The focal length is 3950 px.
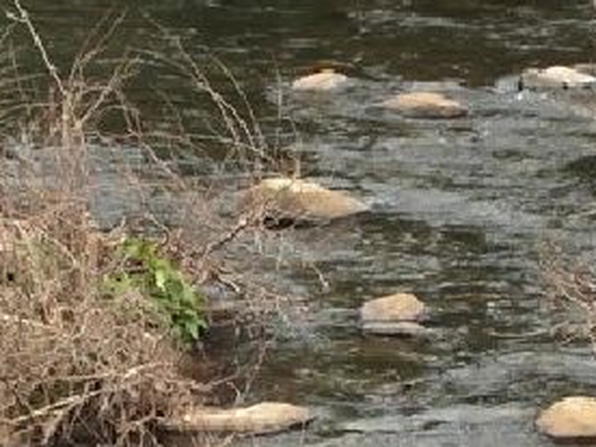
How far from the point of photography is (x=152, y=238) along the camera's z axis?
13925mm

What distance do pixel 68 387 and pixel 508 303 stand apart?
2.40m

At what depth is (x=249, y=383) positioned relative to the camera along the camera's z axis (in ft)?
43.5

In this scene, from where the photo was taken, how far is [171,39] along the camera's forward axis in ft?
63.7

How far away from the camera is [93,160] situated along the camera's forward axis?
1502cm

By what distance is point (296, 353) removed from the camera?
44.9 feet

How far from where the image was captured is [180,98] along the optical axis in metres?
18.1

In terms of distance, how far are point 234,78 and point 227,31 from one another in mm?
1430

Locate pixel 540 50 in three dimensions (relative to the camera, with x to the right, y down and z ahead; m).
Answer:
(1.17, -0.83, 19.04)

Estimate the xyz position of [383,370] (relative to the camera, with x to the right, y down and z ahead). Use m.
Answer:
(0.29, 0.50, 13.37)

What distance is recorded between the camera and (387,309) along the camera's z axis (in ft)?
46.1

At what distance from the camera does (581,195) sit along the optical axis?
1599cm

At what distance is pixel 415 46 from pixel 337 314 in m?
5.23

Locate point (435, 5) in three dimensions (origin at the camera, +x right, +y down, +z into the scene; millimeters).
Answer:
(708, -1123, 20337)

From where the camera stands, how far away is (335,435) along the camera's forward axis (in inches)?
496
